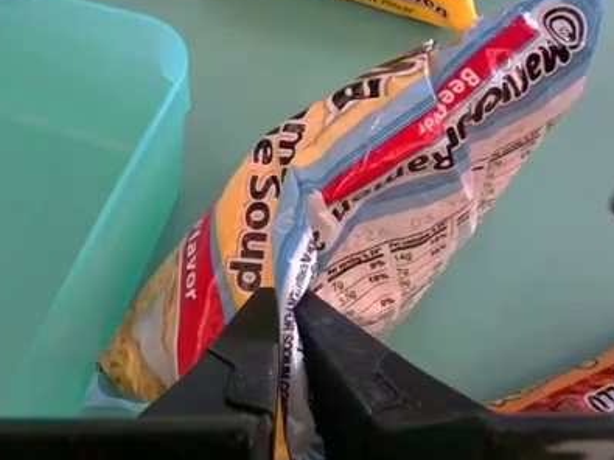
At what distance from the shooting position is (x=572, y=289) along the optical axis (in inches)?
7.82

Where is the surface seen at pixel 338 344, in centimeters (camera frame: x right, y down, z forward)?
(0.5, 1.8, 7.9)

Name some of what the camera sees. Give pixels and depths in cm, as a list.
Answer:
- blue-edged packet (418, 185): 10.1 cm

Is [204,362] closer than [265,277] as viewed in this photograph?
Yes

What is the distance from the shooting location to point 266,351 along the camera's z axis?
0.245 feet

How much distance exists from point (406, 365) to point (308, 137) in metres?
0.048

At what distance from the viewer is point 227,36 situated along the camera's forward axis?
23.7cm

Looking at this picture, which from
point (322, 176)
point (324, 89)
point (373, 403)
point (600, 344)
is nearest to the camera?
point (373, 403)

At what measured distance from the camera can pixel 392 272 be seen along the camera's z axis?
110 millimetres

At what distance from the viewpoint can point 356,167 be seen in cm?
9.4

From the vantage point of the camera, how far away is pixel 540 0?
0.347ft

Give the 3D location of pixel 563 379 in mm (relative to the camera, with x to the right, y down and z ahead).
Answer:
(78, 46, 164)

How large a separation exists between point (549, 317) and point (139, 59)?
0.169 m

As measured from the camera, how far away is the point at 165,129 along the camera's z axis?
142 mm

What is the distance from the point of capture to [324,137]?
0.320 feet

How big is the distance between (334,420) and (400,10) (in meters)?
0.221

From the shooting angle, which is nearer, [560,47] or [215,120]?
[560,47]
